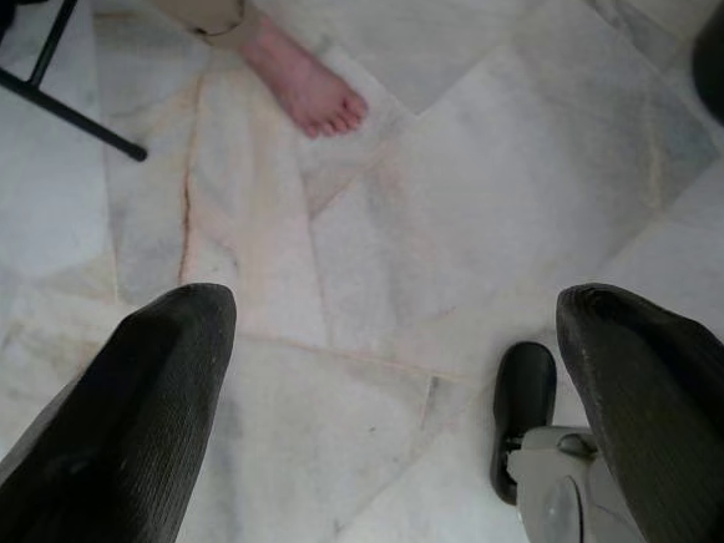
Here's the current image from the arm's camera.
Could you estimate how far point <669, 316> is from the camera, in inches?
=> Approx. 3.0 inches.
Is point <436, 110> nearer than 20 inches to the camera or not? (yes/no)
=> No.
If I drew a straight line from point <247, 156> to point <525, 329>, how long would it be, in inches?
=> Approx. 17.7 inches.
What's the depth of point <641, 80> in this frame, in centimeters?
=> Approx. 64.4 centimeters.
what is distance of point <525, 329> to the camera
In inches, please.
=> Approx. 24.4 inches.
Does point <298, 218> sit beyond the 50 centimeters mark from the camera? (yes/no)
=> Yes.
